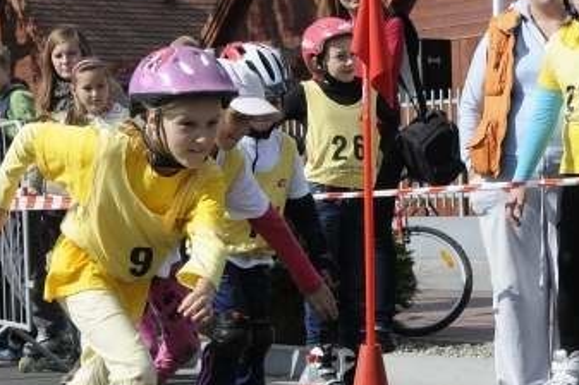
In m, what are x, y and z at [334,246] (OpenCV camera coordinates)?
(0.23, 0.28, 9.06)

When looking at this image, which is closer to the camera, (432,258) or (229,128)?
(229,128)

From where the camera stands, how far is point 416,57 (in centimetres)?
997

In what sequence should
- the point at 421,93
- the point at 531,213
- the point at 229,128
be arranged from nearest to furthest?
the point at 229,128 < the point at 531,213 < the point at 421,93

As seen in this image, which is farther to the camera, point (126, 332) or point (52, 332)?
point (52, 332)

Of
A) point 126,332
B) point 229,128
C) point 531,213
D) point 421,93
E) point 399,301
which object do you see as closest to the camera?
point 126,332

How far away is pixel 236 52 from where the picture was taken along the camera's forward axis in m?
7.47

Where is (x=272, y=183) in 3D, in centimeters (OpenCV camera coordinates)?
(-8, -4, 775)

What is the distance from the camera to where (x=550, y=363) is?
838 centimetres

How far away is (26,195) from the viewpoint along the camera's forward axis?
10.4 m

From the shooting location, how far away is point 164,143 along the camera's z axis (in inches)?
213

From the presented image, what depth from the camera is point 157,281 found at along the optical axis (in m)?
7.14

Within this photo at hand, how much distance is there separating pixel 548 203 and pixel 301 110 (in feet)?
5.04

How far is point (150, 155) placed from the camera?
5.47 meters

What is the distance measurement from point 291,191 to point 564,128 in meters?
1.25

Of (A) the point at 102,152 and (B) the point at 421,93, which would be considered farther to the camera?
(B) the point at 421,93

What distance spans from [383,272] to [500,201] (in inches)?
55.3

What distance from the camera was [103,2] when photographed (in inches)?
1620

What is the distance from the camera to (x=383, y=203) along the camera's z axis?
9.41m

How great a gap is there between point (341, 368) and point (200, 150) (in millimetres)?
3482

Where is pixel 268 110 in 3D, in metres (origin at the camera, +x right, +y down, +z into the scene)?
(-0.09, -0.34, 7.21)

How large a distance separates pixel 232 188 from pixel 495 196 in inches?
103

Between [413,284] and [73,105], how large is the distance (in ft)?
13.3
